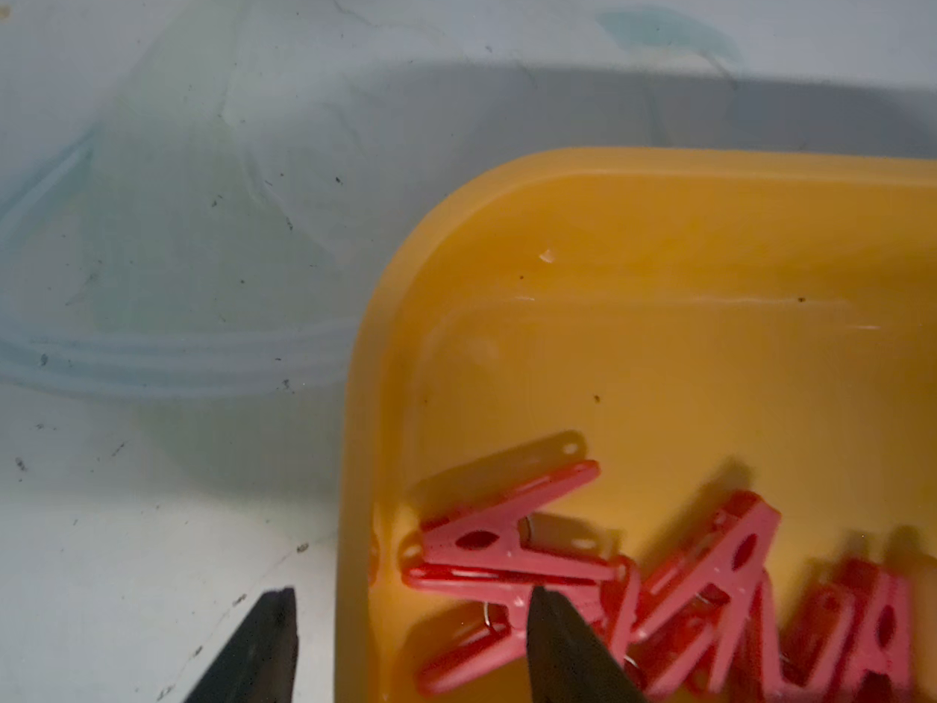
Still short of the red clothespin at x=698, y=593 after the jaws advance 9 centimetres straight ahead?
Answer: Nope
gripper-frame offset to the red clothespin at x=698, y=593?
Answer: Right 8.5 centimetres, down 4.9 centimetres, forward 3.5 centimetres
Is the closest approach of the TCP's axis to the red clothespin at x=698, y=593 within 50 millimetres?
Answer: Nope
